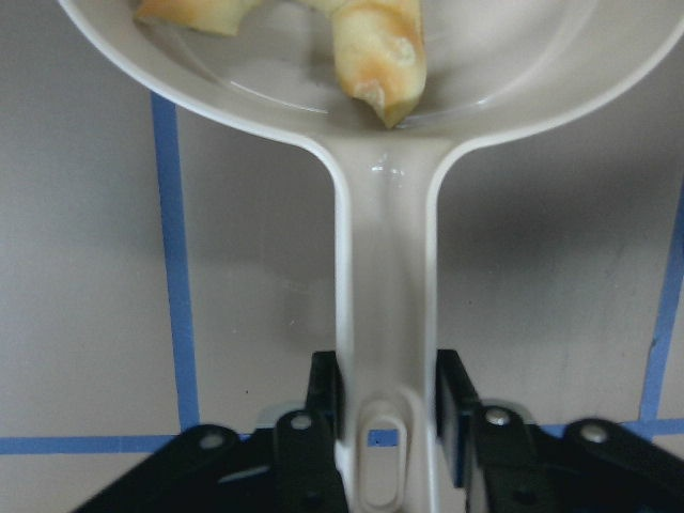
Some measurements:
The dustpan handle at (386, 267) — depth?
15.2 centimetres

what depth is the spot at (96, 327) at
23.3 centimetres

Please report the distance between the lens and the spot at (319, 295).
23.5 centimetres

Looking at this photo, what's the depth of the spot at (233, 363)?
24.2 centimetres

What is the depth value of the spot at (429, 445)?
15.0 centimetres

